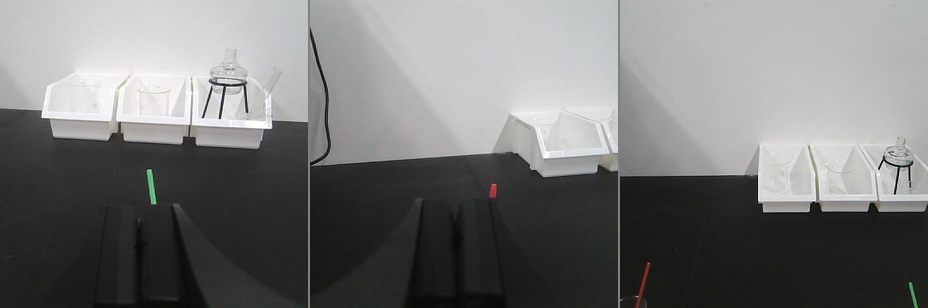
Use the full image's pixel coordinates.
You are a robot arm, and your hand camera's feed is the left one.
<question>hey which is further back, the thin bright green plastic spoon near x=151, y=186 or the point at x=211, y=129
Reply in plain English.</question>
<answer>The point at x=211, y=129, by depth.</answer>
<question>The point at x=118, y=269 — depth? I need it in centimetres. Roughly is fine. Reply in plain English.</question>
<answer>Depth: 8 cm.</answer>
<question>Which is farther out, the point at x=127, y=255 or the point at x=57, y=14? Reply in plain English.</question>
<answer>It's the point at x=57, y=14.</answer>
<question>Check: the point at x=289, y=254 nearer than 84 cm to camera?</question>
<answer>Yes.</answer>
<question>Range to the point at x=189, y=125? I need it in centimetres. Roughly is fine. Reply in plain English.</question>
<answer>70 cm from the camera.</answer>
<question>How far does the point at x=209, y=121 lie from the point of view of this shot? I need it in centimetres. Roughly is fine. Reply in plain English.</question>
<answer>About 64 cm.</answer>
<question>Could you work out the distance between the point at x=127, y=255 and the point at x=289, y=254? I need it in centimetres. Roughly is fine. Reply in plain English.</question>
<answer>About 35 cm.</answer>
